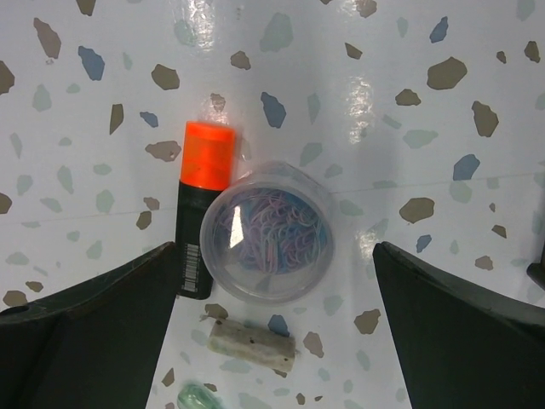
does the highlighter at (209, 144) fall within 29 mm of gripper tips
no
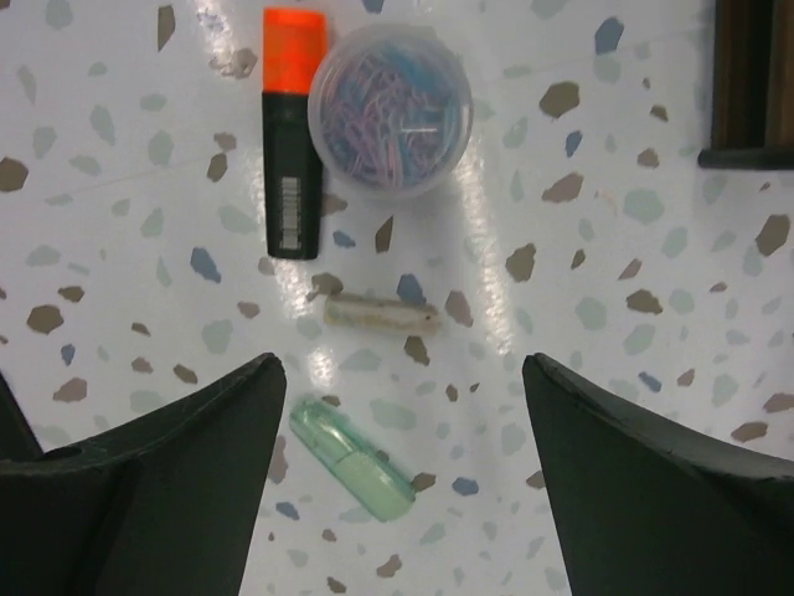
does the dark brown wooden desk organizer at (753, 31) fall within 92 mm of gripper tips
no
